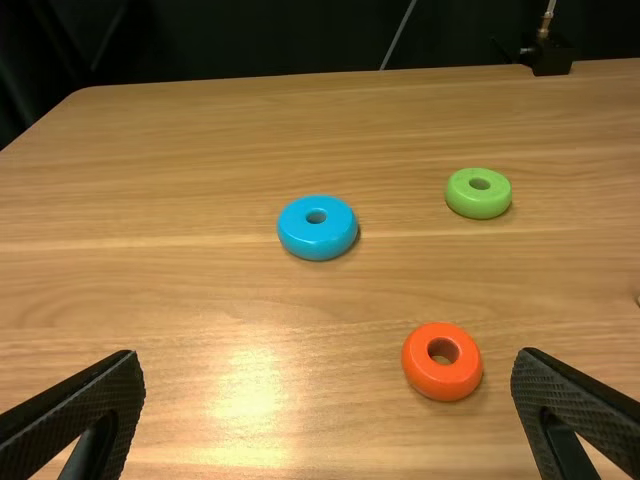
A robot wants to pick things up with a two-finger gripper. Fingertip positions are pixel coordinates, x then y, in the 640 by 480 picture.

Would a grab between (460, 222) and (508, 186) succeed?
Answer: Yes

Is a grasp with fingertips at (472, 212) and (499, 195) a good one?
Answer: No

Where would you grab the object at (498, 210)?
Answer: [[433, 190], [523, 208]]

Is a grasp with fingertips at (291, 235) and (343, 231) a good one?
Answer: No

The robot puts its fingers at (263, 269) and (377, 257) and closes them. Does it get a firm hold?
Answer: No

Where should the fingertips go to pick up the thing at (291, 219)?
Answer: [[265, 238], [370, 228]]

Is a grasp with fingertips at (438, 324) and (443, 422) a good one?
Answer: Yes

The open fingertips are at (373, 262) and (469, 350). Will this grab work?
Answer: No

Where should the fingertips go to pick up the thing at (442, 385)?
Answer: [[384, 349], [499, 390]]

